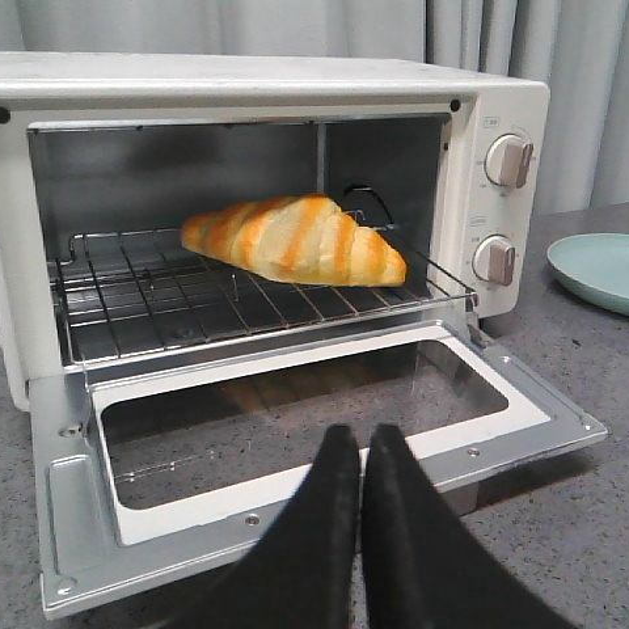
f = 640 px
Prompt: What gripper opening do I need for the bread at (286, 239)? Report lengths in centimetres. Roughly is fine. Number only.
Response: 6

